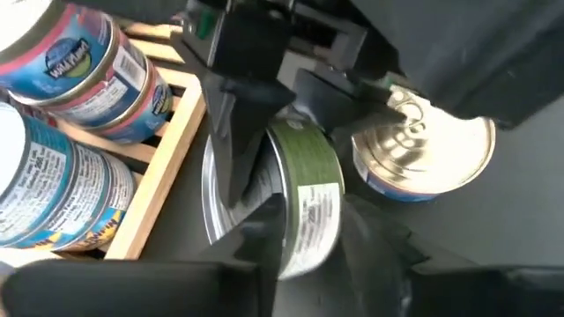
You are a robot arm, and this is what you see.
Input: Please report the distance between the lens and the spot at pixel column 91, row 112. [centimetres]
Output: 20.3 centimetres
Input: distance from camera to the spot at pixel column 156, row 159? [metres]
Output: 0.236 metres
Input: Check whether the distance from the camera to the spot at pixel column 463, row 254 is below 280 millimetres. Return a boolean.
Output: true
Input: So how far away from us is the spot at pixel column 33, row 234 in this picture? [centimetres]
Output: 17.4 centimetres
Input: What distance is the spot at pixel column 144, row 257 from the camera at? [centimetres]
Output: 22.9 centimetres
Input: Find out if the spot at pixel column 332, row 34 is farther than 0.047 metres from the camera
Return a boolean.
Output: true
